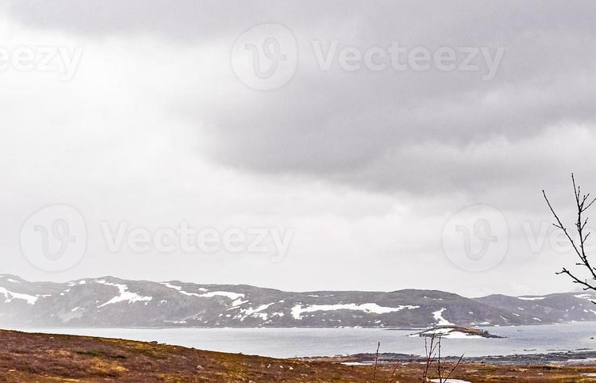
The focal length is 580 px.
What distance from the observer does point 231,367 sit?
60.6 meters

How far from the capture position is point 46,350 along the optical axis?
179 ft

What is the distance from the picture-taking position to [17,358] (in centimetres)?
4835

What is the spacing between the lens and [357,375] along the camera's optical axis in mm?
68941

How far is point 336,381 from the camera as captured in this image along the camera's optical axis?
196 ft

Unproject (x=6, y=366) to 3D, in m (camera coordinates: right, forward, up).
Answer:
(-21.77, 43.87, -13.42)

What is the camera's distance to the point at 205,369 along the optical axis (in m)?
58.0

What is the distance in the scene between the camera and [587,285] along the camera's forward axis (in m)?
2.64

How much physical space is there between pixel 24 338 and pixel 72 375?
57.8ft

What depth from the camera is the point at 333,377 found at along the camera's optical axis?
6316cm

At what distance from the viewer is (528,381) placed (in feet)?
233

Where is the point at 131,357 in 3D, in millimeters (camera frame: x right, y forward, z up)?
(-16754, 58278, -17059)

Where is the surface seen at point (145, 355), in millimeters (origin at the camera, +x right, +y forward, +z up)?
(-15818, 60114, -17452)
